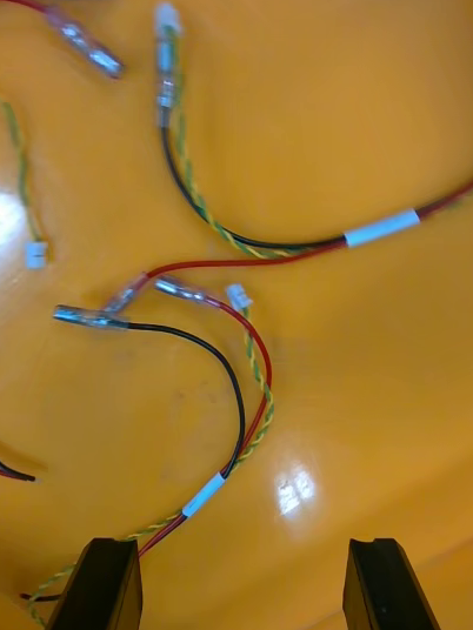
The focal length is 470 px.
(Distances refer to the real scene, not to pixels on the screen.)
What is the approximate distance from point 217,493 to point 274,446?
3.2 centimetres

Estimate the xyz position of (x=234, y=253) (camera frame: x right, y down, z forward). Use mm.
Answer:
(-1, -20, 150)

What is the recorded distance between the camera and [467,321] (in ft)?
0.520

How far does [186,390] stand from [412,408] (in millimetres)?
84

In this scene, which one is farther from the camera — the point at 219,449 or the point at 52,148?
the point at 219,449

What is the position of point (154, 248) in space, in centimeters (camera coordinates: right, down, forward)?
(-2.6, -2.1, 15.0)

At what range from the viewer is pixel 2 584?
0.203 meters

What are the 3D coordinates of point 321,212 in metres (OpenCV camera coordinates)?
(0.027, -0.032, 0.146)

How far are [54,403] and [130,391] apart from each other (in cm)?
2.9

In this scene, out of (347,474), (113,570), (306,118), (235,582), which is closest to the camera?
(113,570)

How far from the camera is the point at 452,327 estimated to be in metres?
0.159

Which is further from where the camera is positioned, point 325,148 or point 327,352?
point 327,352

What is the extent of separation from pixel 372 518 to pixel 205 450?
7.6 centimetres

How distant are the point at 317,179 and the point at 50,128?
8.1cm

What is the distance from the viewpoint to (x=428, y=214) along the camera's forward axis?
0.144 metres

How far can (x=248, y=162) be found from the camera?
14.1 cm

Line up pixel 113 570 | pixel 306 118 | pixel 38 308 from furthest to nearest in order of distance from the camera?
pixel 38 308 > pixel 306 118 > pixel 113 570

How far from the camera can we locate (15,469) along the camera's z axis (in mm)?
182

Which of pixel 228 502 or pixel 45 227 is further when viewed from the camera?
pixel 228 502

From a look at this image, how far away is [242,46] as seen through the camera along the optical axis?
13.1 cm

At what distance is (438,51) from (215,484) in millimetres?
164

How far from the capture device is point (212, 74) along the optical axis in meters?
0.133

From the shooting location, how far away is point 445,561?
0.192 m
